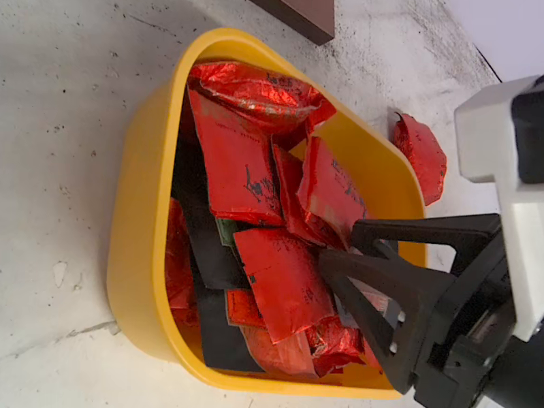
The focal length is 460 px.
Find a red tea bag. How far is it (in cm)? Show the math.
Location: (293, 297)
Edges: (266, 229), (305, 329)
Span in pixels = √((305 - 266)² + (329 - 229)²) = 107 px
Real span ≈ 5.2 cm
Depth = focal length × real span / span in pixels = 460 × 5.2 / 107 = 22.4 cm
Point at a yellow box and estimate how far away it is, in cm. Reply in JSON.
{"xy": [379, 169], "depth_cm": 34.4}
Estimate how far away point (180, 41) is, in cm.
28.6
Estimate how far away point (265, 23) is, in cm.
34.3
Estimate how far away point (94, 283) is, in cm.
23.5
